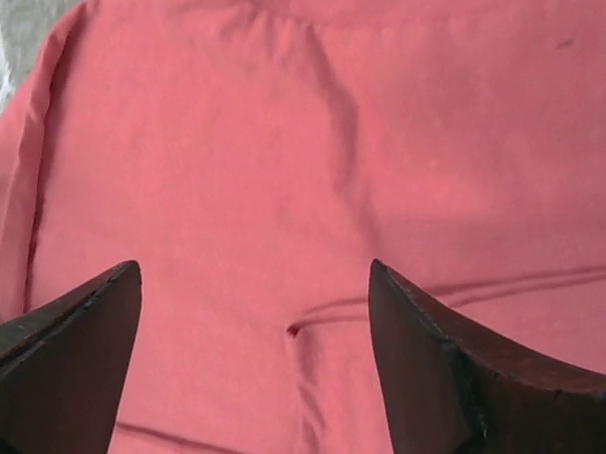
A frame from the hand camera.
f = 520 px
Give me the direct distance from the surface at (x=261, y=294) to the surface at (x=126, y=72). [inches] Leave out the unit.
5.7
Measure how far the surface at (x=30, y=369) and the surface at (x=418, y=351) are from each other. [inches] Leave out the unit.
2.7
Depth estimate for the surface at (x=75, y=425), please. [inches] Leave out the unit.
3.9
